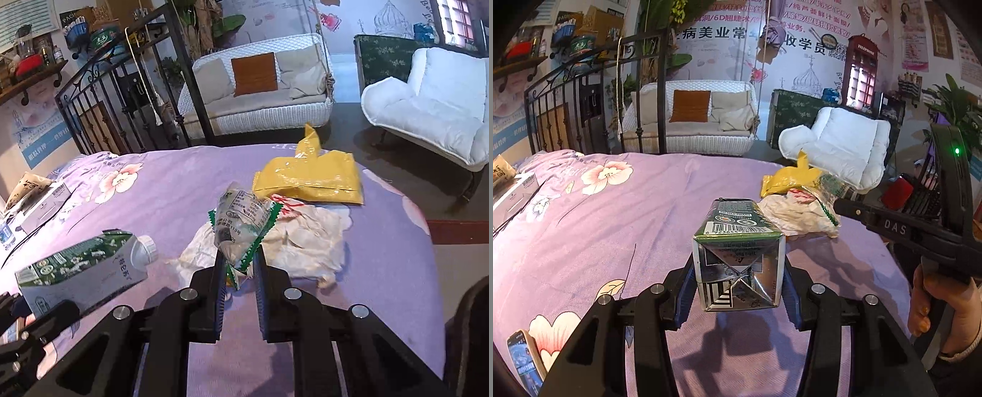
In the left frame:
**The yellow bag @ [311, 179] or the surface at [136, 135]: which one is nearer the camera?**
The yellow bag @ [311, 179]

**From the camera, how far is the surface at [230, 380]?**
140 millimeters

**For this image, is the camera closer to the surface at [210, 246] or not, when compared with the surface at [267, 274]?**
No

